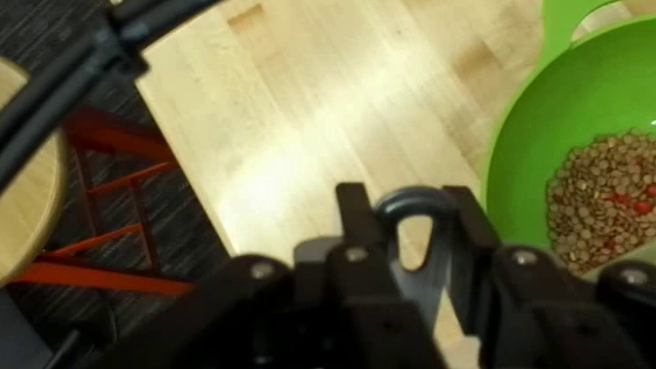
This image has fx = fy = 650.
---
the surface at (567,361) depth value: 9.4 cm
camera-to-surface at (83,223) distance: 161.3 cm
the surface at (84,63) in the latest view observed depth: 11.1 cm
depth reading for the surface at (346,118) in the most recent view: 42.8 cm
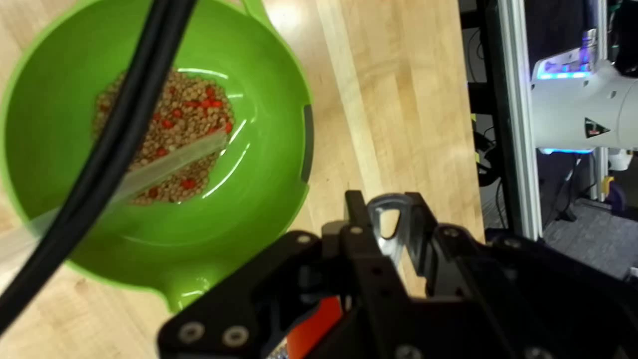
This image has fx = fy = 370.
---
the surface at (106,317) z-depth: 30.8 cm
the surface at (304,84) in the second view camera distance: 25.8 cm
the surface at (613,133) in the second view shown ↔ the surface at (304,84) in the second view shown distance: 56.3 cm
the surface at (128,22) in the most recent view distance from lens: 23.5 cm
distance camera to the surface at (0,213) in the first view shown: 83.3 cm
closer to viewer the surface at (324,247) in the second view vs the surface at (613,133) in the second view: the surface at (324,247) in the second view
